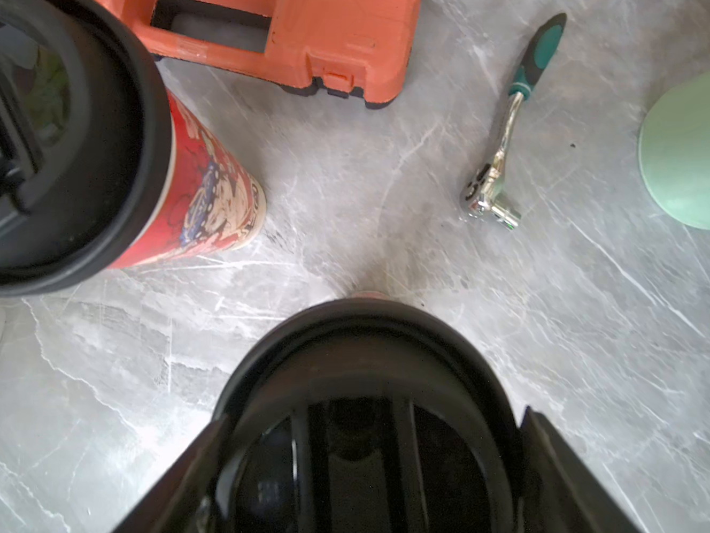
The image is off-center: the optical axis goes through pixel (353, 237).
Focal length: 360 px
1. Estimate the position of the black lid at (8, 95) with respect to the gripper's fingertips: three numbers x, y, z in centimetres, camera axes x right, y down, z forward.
(-9.0, -8.4, -0.3)
